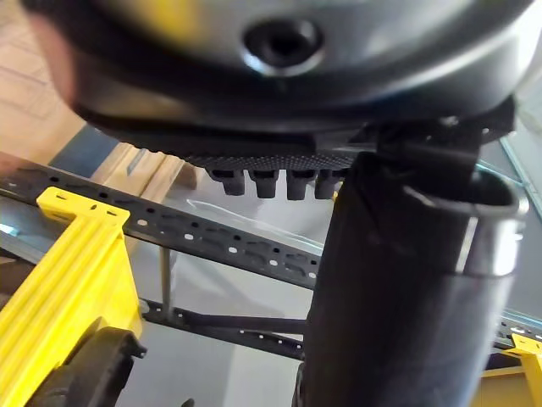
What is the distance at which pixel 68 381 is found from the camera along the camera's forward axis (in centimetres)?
23.4

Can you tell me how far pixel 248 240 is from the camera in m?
0.37

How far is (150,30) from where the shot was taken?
0.04 m

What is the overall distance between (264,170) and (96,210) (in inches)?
11.91

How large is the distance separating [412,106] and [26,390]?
1.103ft

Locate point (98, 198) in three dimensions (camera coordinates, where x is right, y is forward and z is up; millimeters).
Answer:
(-230, 315, 22)

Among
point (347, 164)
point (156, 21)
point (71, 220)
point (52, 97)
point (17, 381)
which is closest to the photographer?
point (156, 21)

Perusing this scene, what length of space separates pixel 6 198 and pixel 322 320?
421mm

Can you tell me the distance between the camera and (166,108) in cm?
4.5

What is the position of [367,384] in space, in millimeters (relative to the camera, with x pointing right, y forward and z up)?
(19, 57, -38)

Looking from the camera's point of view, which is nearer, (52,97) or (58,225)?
(58,225)

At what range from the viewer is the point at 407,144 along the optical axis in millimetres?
50

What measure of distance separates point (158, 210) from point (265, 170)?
0.967 feet

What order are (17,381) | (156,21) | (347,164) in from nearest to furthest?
(156,21) < (347,164) < (17,381)

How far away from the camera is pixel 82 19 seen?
0.04 m

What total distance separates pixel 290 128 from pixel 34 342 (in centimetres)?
30.9

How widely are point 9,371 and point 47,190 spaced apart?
19.5cm

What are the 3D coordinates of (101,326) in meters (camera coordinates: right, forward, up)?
(-0.239, 0.332, -0.144)

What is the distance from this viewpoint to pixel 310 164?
7.7 centimetres

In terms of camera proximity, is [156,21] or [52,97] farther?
[52,97]

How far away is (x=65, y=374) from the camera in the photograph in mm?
238

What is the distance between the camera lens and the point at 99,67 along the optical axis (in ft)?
0.13

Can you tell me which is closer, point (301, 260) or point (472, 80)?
point (472, 80)
